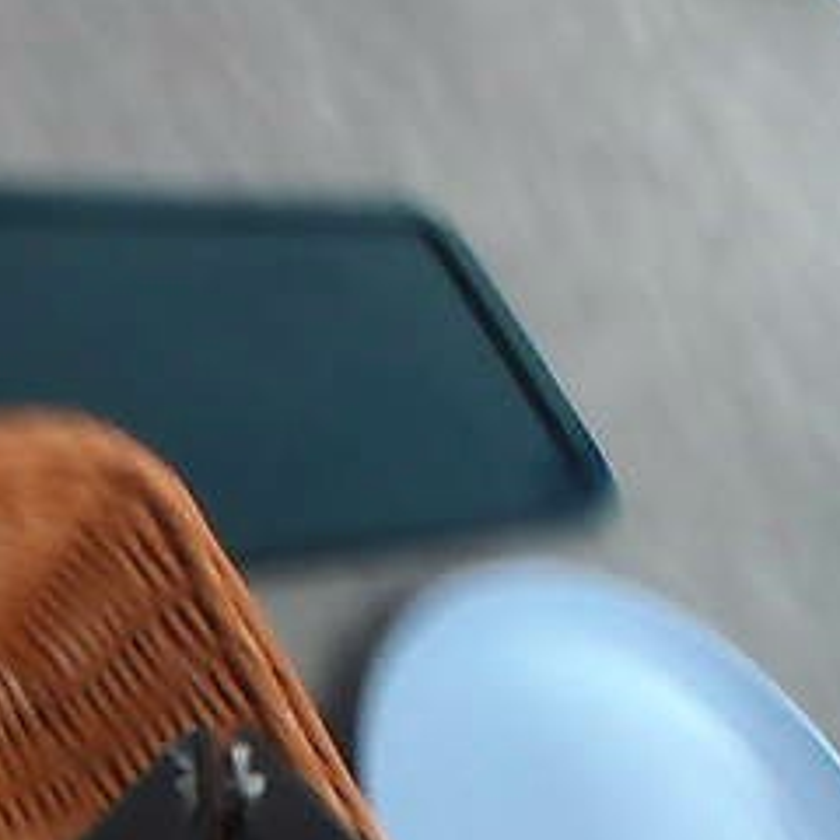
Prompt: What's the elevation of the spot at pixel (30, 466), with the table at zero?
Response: 6.1 cm

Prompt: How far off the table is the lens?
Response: 33.9 cm

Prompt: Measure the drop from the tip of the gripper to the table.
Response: 23.5 cm

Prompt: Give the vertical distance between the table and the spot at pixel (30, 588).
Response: 2.8 cm

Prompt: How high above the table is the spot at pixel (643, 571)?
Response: 0.0 cm

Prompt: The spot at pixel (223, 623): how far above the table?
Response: 6.3 cm

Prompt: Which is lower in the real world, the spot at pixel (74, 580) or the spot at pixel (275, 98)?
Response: The spot at pixel (275, 98)

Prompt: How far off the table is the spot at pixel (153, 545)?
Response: 5.6 cm

